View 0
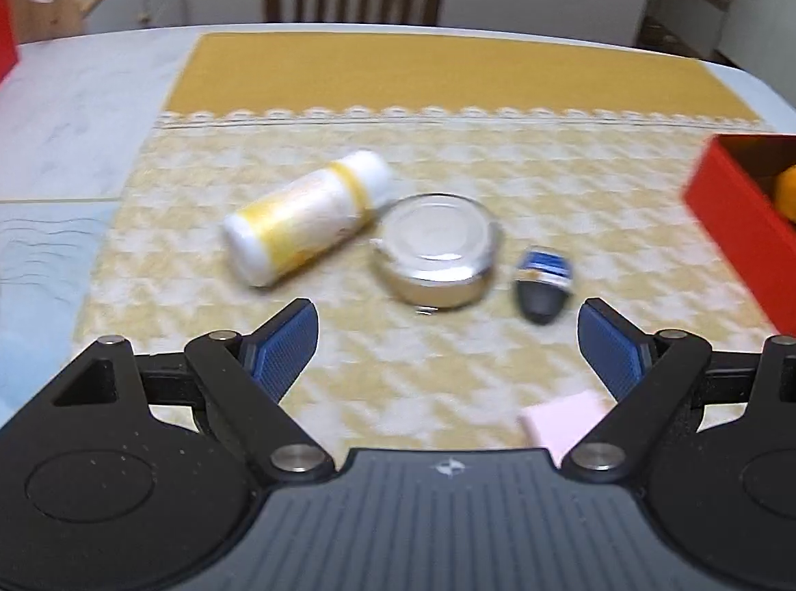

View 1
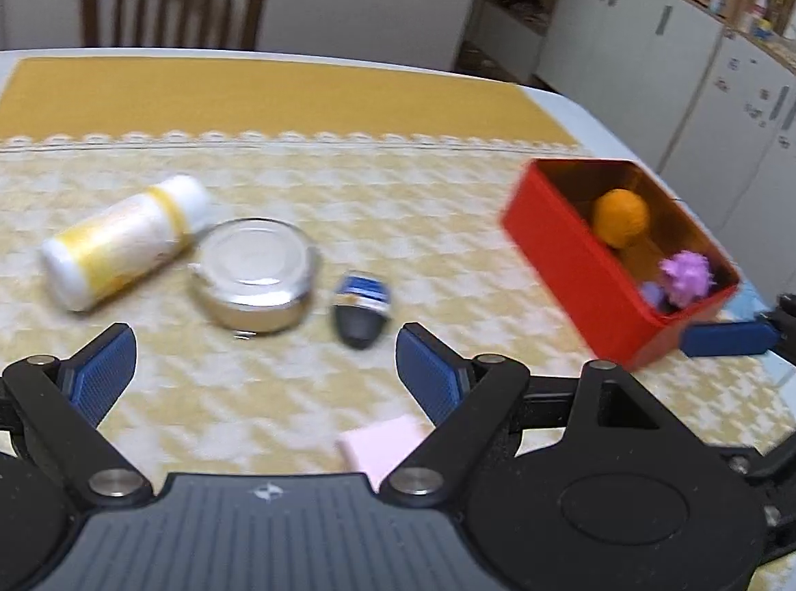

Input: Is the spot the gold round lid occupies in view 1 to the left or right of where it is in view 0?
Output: Left
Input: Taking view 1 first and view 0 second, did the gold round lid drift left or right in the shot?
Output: Right
